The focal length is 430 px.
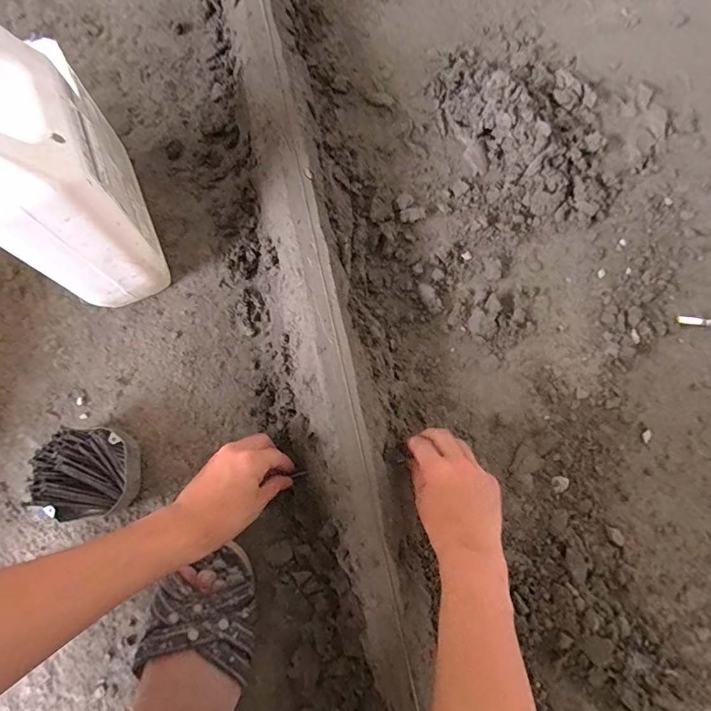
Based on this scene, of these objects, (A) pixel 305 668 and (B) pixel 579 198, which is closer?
(A) pixel 305 668

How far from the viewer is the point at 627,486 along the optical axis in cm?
49.1

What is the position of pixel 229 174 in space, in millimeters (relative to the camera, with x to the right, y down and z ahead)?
(-164, -237, 565)

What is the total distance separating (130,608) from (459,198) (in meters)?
0.619

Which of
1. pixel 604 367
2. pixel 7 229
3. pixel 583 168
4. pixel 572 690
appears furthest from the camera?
pixel 583 168

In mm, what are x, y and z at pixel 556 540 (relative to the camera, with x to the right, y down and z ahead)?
(218, 201, 470)

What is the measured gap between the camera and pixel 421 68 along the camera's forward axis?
608 mm

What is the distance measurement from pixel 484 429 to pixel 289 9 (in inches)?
22.99

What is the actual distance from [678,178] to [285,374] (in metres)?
0.588

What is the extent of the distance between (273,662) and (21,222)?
1.527 ft

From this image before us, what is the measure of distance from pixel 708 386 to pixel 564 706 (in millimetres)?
392

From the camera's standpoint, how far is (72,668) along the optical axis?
17.41 inches

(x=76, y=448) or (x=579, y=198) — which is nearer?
(x=76, y=448)

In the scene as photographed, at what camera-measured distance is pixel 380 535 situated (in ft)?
1.325

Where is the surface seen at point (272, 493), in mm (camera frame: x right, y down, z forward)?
(-83, 138, 433)

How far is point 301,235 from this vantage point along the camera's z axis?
469 mm

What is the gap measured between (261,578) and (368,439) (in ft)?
0.652

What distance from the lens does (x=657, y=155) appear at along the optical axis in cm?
59.1

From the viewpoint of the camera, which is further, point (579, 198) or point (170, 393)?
point (579, 198)

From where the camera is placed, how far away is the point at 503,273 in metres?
0.544

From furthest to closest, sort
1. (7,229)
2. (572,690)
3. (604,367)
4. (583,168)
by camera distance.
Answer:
(583,168), (604,367), (572,690), (7,229)

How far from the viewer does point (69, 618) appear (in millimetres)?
279

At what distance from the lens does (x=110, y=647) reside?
44.6 centimetres
